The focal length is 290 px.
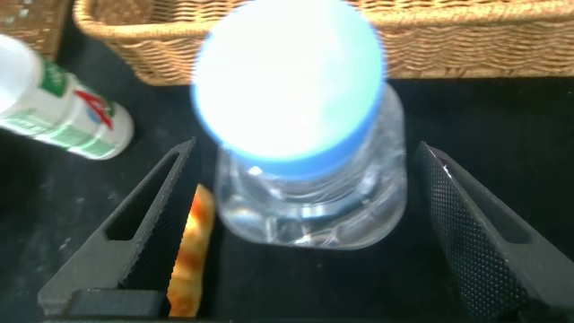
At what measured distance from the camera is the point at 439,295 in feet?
0.59

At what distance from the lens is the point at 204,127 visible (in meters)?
0.24

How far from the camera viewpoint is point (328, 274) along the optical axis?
0.636 ft

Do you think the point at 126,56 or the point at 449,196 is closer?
the point at 449,196

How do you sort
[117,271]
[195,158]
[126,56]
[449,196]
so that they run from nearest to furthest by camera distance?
[117,271], [449,196], [195,158], [126,56]

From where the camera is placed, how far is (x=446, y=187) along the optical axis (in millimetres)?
101

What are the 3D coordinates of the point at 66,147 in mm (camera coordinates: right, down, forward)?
(-160, -12, 211)

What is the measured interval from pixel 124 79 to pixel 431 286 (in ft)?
0.97

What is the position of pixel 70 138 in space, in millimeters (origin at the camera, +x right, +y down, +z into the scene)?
(-150, -18, 201)

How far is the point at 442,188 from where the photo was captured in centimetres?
10.3

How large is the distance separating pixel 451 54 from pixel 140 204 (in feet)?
0.67

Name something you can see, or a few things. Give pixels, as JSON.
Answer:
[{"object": "bottle", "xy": [305, 194]}]

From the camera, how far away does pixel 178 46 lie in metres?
0.20

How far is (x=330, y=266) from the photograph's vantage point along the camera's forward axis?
0.20m

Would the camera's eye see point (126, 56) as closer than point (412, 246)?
No

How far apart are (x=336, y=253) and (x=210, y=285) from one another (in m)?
0.09

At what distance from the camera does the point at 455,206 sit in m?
0.10

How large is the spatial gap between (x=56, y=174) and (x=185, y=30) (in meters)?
0.18
